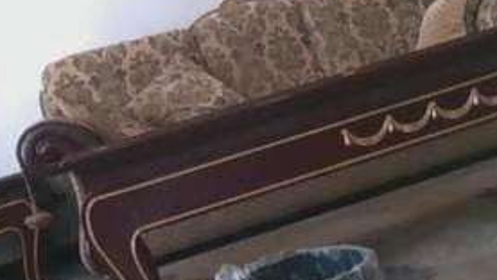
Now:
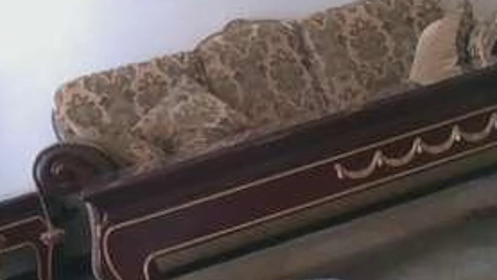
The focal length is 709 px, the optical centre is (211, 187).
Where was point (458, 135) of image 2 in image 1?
[476, 98]
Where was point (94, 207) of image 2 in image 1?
[77, 178]
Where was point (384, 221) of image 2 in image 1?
[390, 203]
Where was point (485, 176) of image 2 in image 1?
[495, 157]
